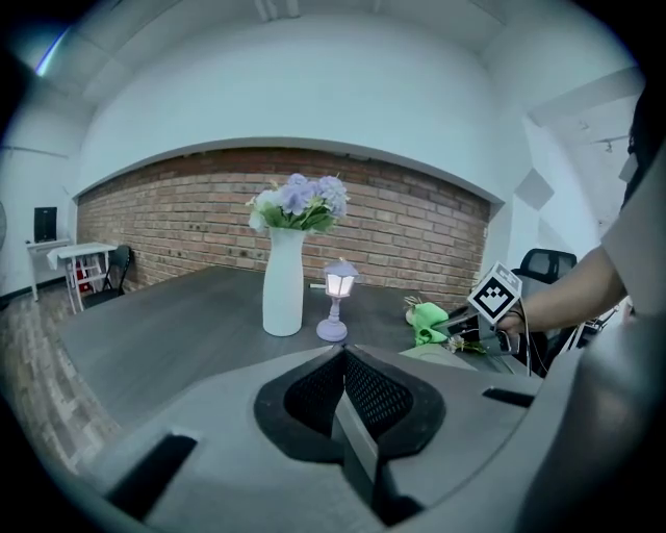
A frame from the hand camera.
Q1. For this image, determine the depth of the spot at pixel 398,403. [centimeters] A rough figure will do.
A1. Roughly 5cm from the viewpoint.

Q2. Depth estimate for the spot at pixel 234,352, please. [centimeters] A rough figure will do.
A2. 24cm from the camera.

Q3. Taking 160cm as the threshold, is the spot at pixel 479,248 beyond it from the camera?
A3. No

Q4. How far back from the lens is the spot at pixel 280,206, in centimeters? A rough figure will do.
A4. The camera is 26cm from the spot at pixel 280,206.

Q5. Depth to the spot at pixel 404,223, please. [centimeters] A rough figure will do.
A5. About 80cm.

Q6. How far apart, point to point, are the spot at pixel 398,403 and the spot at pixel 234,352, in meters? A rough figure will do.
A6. I get 0.31m.

